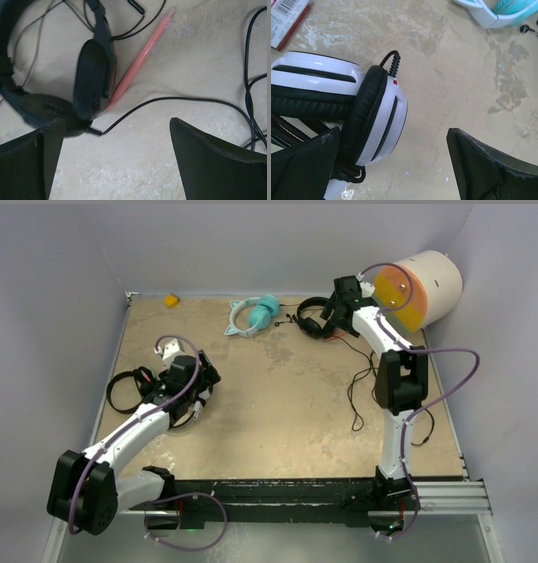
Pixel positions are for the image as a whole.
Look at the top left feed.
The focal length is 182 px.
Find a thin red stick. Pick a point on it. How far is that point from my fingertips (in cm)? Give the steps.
Where the fingertips would meet: at (117, 121), depth ≈ 15.0 cm
Thin red stick: at (138, 62), depth ≈ 22.5 cm
Forward = object depth - fingertip depth = 22.5 - 15.0 = 7.5 cm
Right of the fingertips ≈ 2.7 cm
Down from the fingertips ≈ -6.5 cm
Total distance = √(forward² + right² + down²) = √(7.5² + 2.7² + (-6.5)²) = 10.3 cm
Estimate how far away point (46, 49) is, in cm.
24.7
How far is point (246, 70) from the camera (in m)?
0.210
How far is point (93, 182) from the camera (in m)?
0.275
